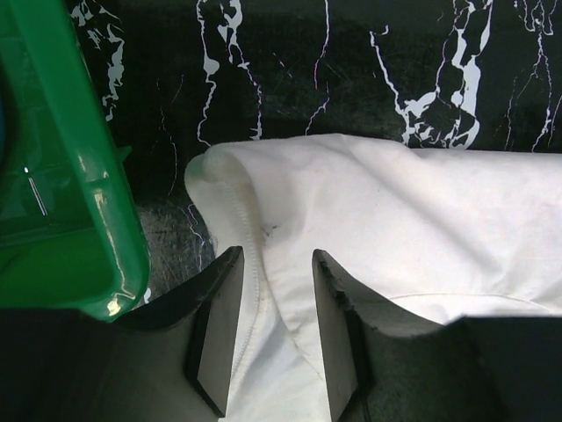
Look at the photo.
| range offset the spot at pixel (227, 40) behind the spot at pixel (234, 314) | 29 mm |
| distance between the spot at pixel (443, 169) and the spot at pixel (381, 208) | 48 mm |
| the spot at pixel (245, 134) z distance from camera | 169 mm |
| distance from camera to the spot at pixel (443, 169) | 191 mm |
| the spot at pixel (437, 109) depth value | 189 mm |
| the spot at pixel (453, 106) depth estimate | 191 mm |
